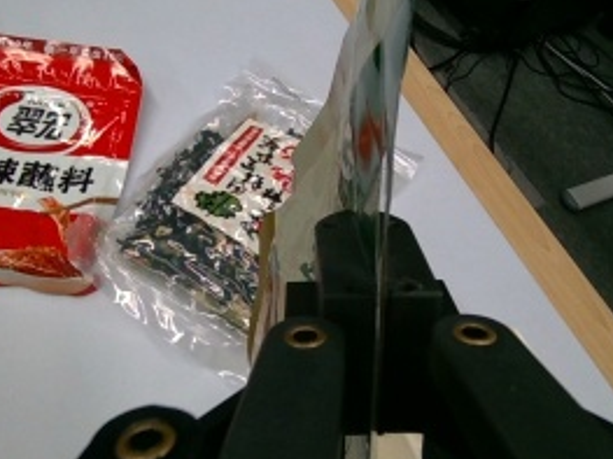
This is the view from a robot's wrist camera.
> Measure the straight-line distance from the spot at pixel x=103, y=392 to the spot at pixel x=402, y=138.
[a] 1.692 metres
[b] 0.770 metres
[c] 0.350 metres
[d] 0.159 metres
c
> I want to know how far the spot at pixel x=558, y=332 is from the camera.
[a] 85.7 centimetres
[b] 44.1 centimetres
b
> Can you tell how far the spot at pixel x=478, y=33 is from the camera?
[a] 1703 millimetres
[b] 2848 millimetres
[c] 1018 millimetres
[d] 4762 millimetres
a
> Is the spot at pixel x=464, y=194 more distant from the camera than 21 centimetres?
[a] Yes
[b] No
a
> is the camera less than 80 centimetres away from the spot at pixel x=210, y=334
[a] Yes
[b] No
a
